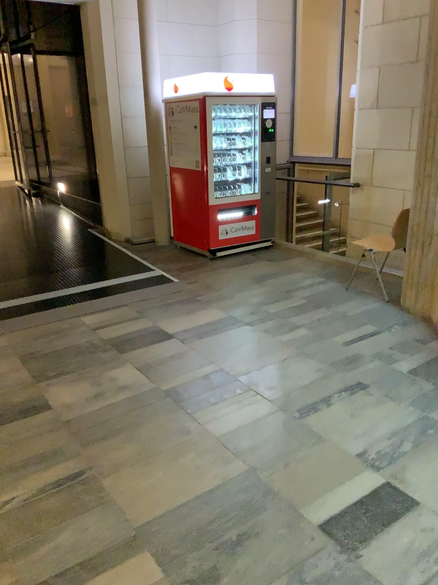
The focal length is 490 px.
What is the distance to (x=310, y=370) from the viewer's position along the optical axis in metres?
3.19

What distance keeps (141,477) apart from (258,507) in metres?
0.56

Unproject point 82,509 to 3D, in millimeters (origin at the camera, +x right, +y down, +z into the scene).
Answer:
(-583, 958, 2082)

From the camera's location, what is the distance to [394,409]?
2.72 metres

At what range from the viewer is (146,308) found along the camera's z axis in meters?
4.33

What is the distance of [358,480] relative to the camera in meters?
2.20

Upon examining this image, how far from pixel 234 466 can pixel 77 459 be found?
2.55ft

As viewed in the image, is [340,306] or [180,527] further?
[340,306]

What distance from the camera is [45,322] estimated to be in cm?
408

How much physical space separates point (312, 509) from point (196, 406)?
975 millimetres

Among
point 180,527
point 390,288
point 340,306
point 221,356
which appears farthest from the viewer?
point 390,288

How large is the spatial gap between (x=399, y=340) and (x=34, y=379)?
257 centimetres

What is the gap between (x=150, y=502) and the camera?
2105 millimetres

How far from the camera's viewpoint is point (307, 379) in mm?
3076

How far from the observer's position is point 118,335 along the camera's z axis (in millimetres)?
3801

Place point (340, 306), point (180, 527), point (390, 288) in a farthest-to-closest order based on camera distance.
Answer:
point (390, 288) → point (340, 306) → point (180, 527)

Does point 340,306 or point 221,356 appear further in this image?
point 340,306

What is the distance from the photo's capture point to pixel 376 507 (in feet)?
6.70

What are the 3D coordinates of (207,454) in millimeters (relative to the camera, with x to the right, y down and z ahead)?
(-52, 836, 2410)

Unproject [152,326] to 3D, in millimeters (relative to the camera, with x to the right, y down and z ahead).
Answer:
(-531, 331, 3951)

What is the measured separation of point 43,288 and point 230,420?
285cm

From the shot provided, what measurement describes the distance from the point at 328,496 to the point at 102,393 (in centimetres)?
150
